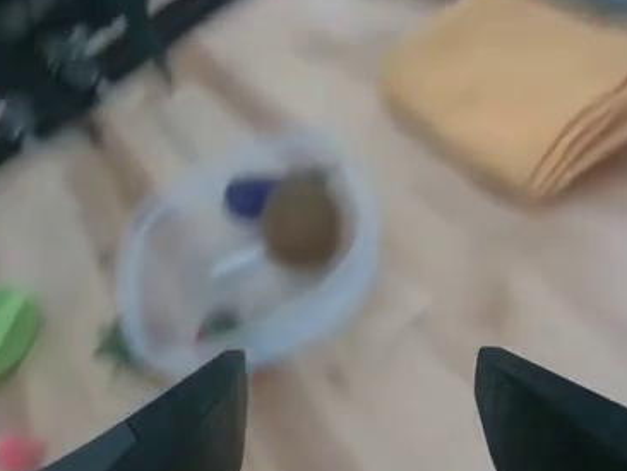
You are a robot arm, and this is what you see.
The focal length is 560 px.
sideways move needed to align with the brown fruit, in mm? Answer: 17 millimeters left
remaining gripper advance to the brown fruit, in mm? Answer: 230 millimeters
